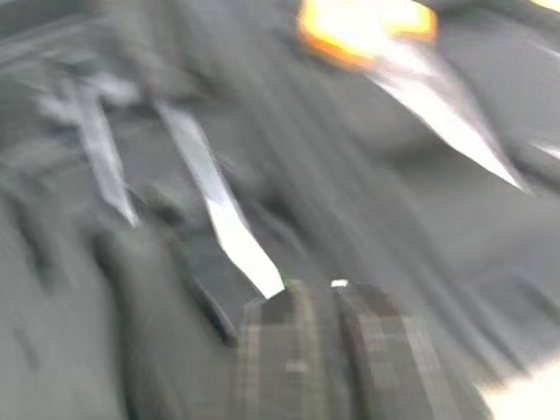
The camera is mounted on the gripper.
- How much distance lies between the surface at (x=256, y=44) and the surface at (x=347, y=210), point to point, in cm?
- The distance is about 8.1 cm.
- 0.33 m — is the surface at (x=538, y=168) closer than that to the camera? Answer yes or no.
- Yes.
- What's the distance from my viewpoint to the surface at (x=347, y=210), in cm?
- Roughly 14.0 cm.
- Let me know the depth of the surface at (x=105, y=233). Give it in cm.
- 15.2 cm.
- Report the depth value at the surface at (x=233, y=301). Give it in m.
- That's 0.134 m.
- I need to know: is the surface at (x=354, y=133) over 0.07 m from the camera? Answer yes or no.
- Yes.
